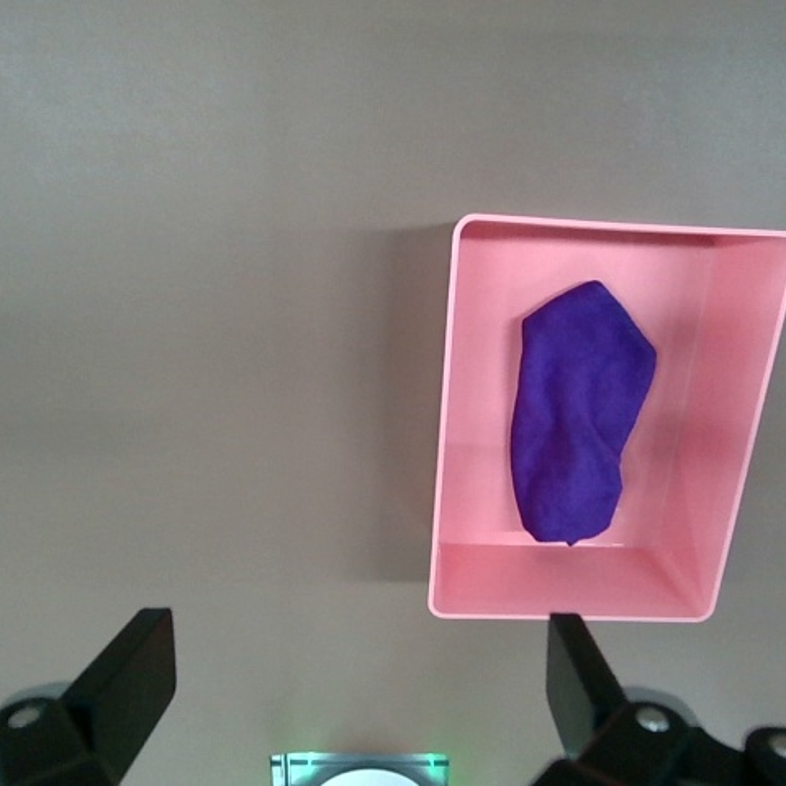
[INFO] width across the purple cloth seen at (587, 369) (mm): 107
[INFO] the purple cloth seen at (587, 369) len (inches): 9
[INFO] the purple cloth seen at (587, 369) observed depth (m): 0.53
